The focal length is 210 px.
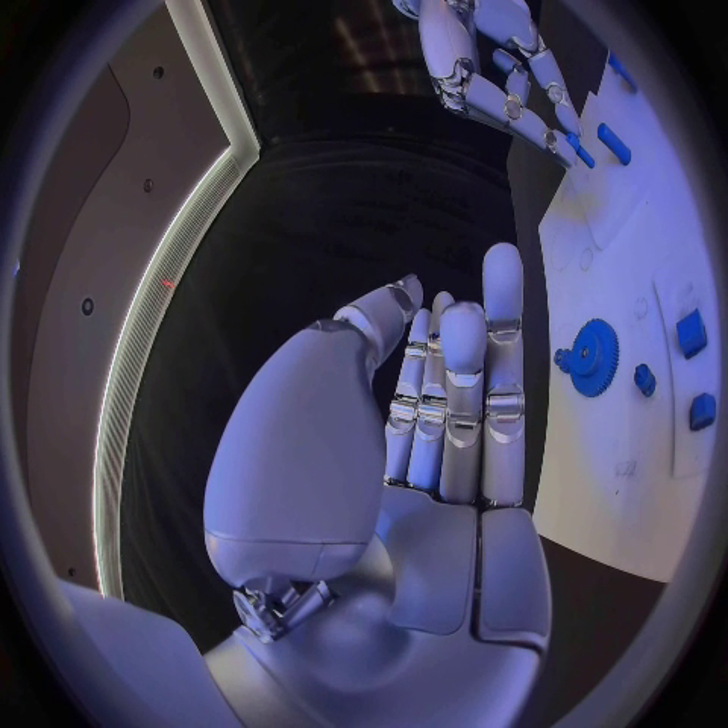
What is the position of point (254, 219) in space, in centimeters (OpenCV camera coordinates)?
(-62.8, -64.7, 92.9)

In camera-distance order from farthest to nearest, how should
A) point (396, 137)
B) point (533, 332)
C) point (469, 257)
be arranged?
point (396, 137), point (469, 257), point (533, 332)

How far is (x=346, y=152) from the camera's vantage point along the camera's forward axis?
0.996m

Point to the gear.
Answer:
[593,358]

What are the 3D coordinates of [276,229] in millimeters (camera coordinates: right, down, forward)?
(-440, -526, 862)

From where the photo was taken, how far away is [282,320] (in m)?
0.710

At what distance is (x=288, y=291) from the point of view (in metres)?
0.742

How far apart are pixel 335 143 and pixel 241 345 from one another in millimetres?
1204

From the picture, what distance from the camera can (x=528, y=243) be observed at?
1.024ft

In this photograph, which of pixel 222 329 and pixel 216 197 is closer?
pixel 222 329

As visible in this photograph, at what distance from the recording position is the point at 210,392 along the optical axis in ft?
2.234

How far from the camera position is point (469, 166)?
0.853m

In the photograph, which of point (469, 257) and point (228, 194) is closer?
point (469, 257)

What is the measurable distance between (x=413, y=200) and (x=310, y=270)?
20.74 inches

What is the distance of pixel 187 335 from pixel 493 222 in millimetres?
1515

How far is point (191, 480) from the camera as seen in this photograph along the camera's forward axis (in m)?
0.598

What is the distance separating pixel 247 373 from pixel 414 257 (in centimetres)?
70.5

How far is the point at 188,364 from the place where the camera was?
73.6 cm
